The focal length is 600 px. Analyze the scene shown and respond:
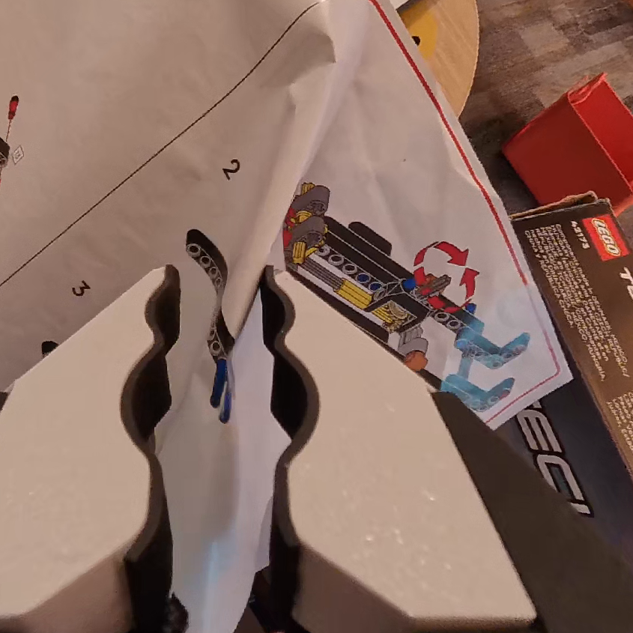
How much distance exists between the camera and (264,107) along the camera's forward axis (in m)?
0.152

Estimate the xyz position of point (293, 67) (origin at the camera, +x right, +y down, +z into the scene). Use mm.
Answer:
(-7, -61, 150)

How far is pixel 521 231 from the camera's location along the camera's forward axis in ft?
0.841

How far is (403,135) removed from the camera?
0.560 ft

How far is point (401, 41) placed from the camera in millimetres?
168

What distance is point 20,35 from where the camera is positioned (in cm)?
17.3

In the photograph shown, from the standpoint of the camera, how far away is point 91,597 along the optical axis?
0.063 m

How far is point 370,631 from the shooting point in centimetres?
6.7

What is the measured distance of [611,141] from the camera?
7.426 ft

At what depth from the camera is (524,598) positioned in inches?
2.71
